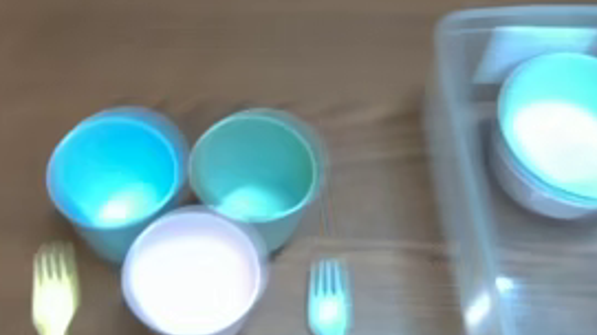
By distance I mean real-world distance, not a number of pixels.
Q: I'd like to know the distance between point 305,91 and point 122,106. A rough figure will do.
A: about 14 centimetres
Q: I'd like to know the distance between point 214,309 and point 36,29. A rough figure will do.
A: about 31 centimetres
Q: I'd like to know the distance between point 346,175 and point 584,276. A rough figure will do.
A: about 19 centimetres
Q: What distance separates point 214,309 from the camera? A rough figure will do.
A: about 40 centimetres
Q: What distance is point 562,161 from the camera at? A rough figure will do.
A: about 54 centimetres
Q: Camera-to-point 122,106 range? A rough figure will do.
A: about 55 centimetres
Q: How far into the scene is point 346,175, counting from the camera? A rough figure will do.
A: about 54 centimetres
